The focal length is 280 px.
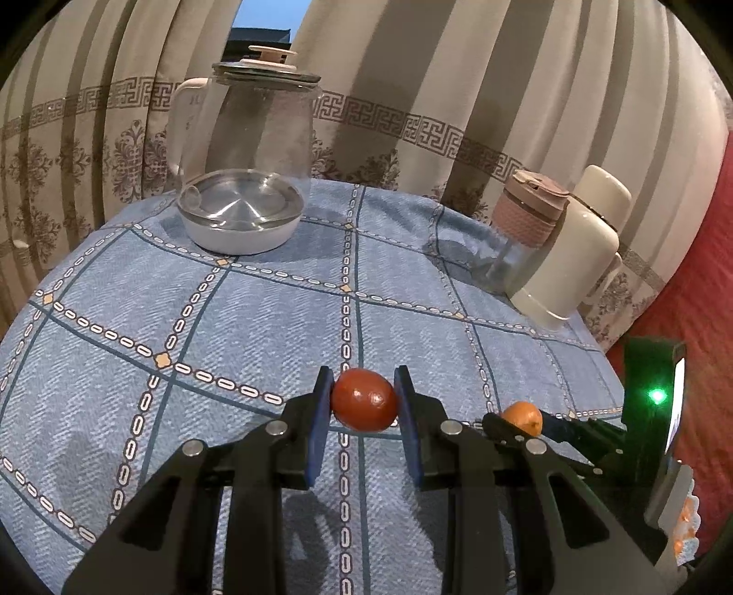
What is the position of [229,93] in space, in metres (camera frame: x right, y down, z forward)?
(-0.117, -0.184, 0.176)

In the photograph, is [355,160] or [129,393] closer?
[129,393]

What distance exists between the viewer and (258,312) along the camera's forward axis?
0.217 m

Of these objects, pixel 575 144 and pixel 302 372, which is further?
pixel 575 144

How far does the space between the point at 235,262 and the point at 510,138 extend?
0.468 metres

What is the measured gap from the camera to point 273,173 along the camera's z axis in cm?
29.5

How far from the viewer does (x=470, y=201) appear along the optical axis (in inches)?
18.98

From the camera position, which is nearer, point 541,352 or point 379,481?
point 379,481

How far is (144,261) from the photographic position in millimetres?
201

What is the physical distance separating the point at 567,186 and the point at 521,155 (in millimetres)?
196

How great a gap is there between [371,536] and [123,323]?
0.216 meters

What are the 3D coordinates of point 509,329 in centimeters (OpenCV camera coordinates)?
(18.1, 3.3, 31.2)

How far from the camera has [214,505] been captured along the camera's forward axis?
0.185 ft

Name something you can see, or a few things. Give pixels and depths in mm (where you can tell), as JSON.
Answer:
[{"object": "red tomato", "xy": [364, 401], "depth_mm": 108}, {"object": "table", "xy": [275, 330], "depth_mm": 208}, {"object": "glass kettle", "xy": [248, 160]}]

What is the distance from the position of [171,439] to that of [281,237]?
228 mm

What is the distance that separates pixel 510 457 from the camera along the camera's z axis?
0.068 m

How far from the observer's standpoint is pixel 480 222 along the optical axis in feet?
1.423

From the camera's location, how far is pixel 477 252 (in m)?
0.397
